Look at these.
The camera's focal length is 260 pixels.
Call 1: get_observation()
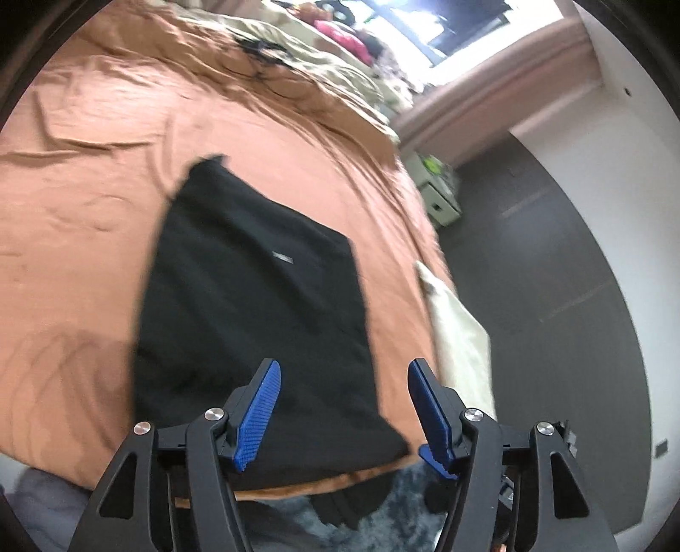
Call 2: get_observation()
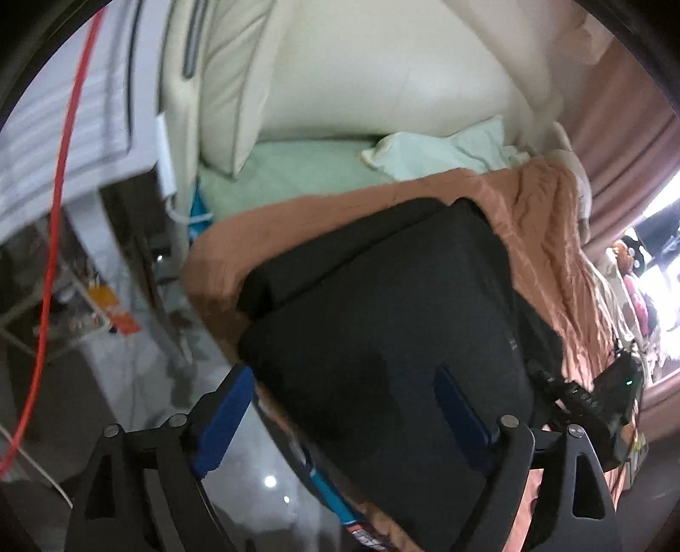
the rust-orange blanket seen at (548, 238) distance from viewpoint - 59.4 centimetres
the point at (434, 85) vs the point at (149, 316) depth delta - 12.4 centimetres
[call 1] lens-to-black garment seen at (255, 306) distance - 25.4 centimetres
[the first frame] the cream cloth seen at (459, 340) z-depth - 55.9 centimetres
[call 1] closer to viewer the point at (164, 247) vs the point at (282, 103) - the point at (164, 247)
